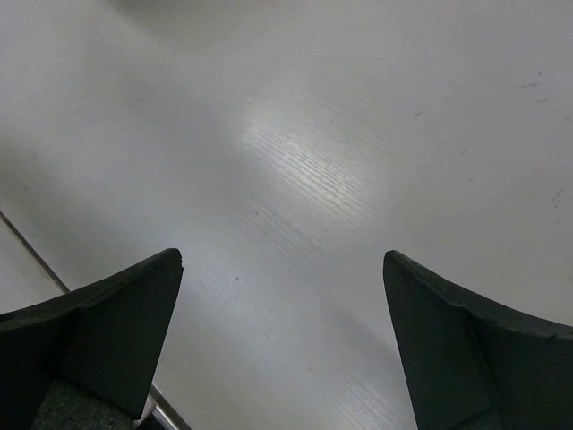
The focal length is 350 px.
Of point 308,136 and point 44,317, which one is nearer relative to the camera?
point 44,317

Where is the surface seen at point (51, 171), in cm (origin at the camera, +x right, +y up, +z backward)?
(-28.7, 4.8, -41.0)

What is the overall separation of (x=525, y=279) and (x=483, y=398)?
0.22 m

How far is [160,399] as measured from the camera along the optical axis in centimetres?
33.1

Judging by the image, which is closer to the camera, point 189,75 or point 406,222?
point 406,222

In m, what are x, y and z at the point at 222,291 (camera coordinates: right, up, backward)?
(-0.066, -0.073, -0.323)

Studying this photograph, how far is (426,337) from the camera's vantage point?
0.10m

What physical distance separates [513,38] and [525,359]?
0.966 feet

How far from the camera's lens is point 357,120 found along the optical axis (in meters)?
0.30

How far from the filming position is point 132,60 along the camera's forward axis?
0.39m

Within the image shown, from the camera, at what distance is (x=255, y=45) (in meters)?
0.34

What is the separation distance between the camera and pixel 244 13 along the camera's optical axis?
0.35 meters

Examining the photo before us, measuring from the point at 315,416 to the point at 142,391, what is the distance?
0.21 metres

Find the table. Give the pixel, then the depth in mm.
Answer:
[358,134], 298 mm

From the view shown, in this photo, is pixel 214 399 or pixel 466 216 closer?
pixel 466 216

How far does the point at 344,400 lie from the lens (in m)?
0.28

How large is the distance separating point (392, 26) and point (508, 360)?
1.002 feet

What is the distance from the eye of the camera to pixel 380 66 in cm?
29.9
